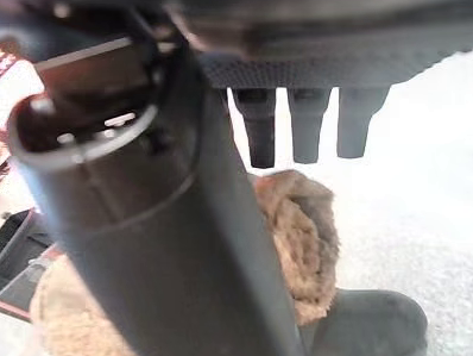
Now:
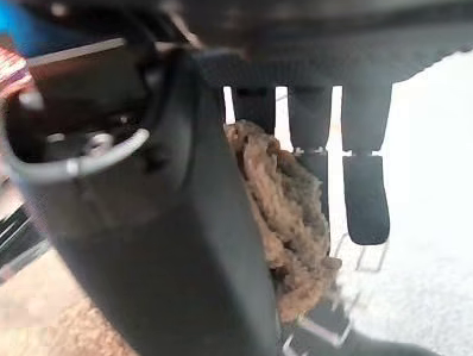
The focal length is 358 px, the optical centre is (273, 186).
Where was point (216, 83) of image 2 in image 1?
on the gripper
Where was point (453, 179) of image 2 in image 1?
[407, 144]
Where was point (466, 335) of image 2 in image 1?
[427, 276]
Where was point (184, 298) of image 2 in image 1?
on the gripper
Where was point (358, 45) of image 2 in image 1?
on the gripper
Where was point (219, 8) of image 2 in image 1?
on the gripper
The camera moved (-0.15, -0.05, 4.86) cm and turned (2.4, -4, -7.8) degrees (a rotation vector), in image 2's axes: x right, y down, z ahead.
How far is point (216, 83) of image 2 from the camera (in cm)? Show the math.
Same point in image 1: it moves with the camera, so can't triangulate
Depth by eye ≈ 8.0 cm
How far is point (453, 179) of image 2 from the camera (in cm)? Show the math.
Same point in image 1: (407, 144)
Lens distortion: small
Corrected for the turn = (407, 144) rotated by (-2.4, 4, 7.8) degrees = (439, 179)
Shift in x = 439 - 453 = -14 px
Pixels from centre = 439 - 273 = 166 px
Depth = (focal length * move right - pixels from centre * move ahead) / shift = (358 * (-0.15) - 166 * 4.86) / (-14) = (-53.7 - 806.76) / (-14) = -860.46 / (-14) = 61.5 cm
